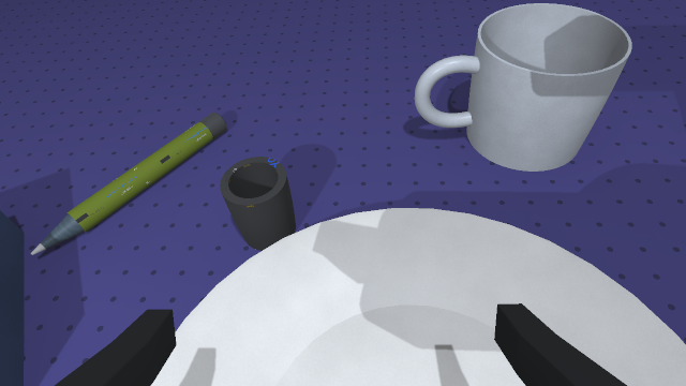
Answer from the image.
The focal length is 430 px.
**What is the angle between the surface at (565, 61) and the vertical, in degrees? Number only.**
3

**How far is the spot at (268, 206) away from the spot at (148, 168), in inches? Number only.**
4.5

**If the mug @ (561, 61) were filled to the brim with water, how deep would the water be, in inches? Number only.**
2.6

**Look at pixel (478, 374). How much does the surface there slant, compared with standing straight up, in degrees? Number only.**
90

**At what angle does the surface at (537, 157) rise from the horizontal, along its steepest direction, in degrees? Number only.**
86

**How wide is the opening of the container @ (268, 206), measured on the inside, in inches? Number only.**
1.1

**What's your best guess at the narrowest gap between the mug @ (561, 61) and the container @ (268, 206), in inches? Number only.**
3.9

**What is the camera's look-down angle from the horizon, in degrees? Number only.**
48

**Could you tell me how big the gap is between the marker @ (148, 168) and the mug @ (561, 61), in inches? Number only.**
5.5

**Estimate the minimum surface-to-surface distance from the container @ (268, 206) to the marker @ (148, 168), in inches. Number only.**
2.9

